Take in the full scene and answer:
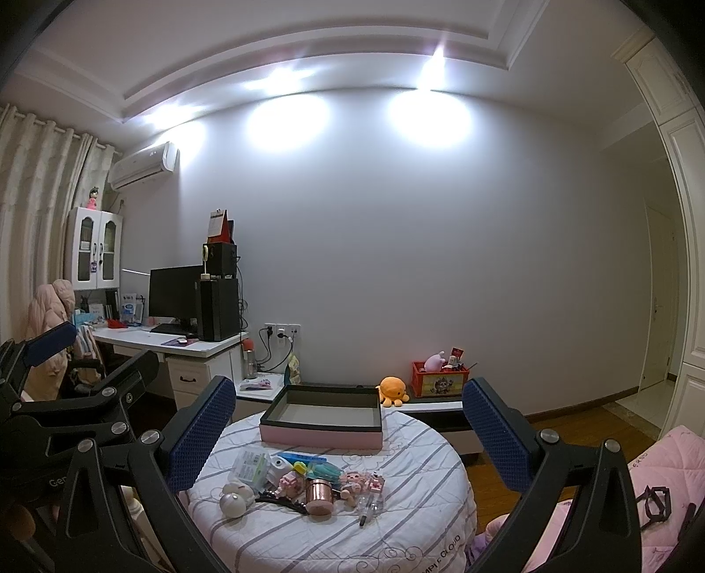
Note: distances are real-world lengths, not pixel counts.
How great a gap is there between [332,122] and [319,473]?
202.5cm

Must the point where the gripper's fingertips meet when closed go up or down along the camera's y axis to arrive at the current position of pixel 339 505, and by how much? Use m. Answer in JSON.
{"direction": "down", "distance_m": 0.301}

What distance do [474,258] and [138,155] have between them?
9.553 feet

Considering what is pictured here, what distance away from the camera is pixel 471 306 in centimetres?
165.3

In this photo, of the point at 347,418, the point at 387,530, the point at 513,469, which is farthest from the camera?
the point at 347,418

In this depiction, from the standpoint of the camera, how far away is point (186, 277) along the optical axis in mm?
1634

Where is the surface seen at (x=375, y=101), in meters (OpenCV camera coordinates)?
(0.211, -1.505, 1.615)

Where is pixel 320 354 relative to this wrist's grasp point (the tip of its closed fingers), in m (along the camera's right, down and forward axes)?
(-0.171, 0.302, 1.620)

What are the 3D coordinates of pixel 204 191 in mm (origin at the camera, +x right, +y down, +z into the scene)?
(-1098, -855, 1767)

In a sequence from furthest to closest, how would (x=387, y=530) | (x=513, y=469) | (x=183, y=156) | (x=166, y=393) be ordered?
(x=166, y=393) > (x=183, y=156) > (x=387, y=530) > (x=513, y=469)

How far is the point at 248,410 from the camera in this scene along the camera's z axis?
4.605 feet

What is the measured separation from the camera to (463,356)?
1676 millimetres

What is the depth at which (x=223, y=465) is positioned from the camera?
0.438m

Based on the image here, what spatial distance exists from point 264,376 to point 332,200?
48.98 inches

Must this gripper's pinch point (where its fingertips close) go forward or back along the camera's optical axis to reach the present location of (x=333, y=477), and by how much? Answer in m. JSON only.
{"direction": "forward", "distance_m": 0.285}

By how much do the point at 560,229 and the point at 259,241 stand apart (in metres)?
2.245

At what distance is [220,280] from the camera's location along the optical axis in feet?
4.864

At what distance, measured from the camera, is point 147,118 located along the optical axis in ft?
4.908

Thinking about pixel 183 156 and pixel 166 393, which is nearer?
pixel 183 156

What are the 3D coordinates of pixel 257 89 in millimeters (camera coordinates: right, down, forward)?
(-693, -1655, 1539)

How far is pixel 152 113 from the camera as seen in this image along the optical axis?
1453 millimetres

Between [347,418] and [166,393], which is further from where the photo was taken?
[166,393]

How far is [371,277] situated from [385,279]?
9.0 cm

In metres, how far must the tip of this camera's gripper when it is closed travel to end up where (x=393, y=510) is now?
0.378

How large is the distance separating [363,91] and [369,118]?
29.2 centimetres

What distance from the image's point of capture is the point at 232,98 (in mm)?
1593

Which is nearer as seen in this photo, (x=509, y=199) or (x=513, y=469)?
(x=513, y=469)
